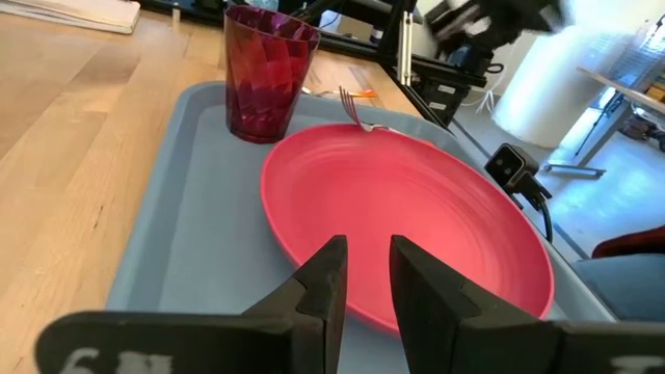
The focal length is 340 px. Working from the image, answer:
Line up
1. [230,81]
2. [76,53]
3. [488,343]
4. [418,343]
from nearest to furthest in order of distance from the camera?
1. [488,343]
2. [418,343]
3. [230,81]
4. [76,53]

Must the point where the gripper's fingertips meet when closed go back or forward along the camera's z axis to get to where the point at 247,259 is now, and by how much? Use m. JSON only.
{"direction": "forward", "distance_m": 0.133}

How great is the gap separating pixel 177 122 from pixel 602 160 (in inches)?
169.72

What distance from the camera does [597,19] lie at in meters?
2.62

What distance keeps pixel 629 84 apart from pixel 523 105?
0.76 m

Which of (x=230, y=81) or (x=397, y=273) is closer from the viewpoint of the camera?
(x=397, y=273)

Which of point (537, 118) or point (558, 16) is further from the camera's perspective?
point (537, 118)

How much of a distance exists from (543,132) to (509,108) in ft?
1.27

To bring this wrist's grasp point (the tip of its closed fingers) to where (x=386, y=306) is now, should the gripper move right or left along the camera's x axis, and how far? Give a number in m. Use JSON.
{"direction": "right", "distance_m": 0.026}

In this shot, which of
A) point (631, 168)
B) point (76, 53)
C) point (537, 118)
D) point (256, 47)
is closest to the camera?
point (256, 47)

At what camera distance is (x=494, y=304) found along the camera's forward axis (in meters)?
0.06

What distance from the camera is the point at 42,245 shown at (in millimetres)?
206

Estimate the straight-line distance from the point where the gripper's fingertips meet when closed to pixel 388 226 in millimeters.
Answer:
202

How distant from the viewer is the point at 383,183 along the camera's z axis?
0.35 meters

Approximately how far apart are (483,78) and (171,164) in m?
0.85

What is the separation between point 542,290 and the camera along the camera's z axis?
259 millimetres

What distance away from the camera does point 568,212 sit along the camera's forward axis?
2.34m

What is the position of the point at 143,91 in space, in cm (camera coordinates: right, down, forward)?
(-21.9, -11.3, 38.2)

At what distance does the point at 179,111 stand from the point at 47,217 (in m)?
0.14

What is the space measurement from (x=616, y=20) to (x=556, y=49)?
1.339 feet

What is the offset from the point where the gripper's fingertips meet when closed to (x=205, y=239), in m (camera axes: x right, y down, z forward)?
(-0.105, 0.017, 0.135)

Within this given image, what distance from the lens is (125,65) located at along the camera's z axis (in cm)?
41.6

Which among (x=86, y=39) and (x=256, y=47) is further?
(x=86, y=39)

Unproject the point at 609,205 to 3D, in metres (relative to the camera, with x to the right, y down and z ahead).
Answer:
(2.161, 0.117, 2.625)

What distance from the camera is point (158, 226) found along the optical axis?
220mm

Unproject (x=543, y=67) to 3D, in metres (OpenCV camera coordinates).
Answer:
(1.840, -1.090, 2.942)

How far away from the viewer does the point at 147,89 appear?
38.6 cm
